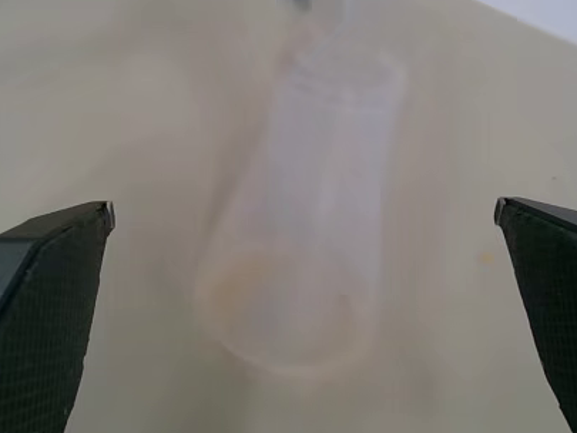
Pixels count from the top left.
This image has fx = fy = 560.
(1) What's the camera depth reading for the spot at pixel [556, 262]? A rough figure will do.
Solution: Around 8 centimeters
(2) Tell me the distance from the viewpoint to the spot at pixel [576, 275]. A rough figure will do.
Solution: Around 8 centimeters
(3) How far do you reckon the spot at pixel [42, 425] is from the spot at pixel [560, 352]? A rough figure will do.
Solution: Around 7 centimeters
(4) The spot at pixel [42, 425] is how far from the camera? A rough figure will do.
Solution: Around 7 centimeters
(5) depth of the spot at pixel [40, 278]
A rough figure will do.
Solution: Around 7 centimeters
(6) The spot at pixel [560, 352] — depth? A rough figure will do.
Solution: Around 8 centimeters
(7) Range to the spot at pixel [46, 338]? A rough figure will do.
Solution: Around 7 centimeters
(8) Depth estimate for the spot at pixel [10, 409], please. A rough figure will do.
Solution: Around 6 centimeters
